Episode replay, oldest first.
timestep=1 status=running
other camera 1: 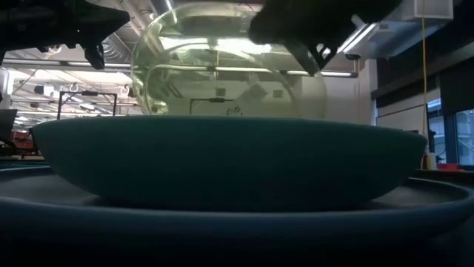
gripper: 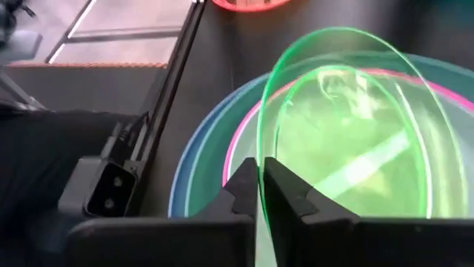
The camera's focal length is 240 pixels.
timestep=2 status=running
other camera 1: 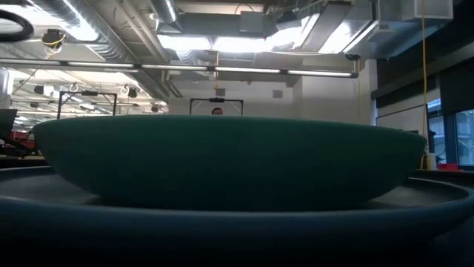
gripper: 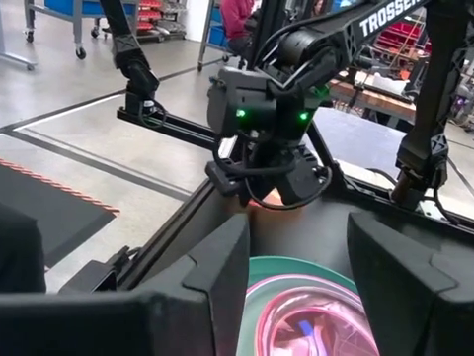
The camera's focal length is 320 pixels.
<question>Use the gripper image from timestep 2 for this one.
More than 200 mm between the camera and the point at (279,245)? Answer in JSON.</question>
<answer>{"result": true}</answer>
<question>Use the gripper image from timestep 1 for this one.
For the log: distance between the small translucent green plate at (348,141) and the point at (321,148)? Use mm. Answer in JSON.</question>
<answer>{"result_mm": 17}</answer>
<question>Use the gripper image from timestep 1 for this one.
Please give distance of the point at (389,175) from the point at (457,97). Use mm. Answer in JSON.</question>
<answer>{"result_mm": 93}</answer>
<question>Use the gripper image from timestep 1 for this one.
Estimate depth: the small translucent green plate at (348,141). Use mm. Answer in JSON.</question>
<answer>{"result_mm": 136}</answer>
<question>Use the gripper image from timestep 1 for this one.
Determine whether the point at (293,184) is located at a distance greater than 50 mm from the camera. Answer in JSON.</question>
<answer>{"result": true}</answer>
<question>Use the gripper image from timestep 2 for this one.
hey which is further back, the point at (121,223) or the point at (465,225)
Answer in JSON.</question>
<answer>{"result": "point at (121,223)"}</answer>
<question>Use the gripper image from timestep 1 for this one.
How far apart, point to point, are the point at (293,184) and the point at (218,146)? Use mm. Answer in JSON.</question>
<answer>{"result_mm": 120}</answer>
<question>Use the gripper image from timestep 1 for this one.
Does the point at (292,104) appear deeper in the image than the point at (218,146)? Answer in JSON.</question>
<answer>{"result": false}</answer>
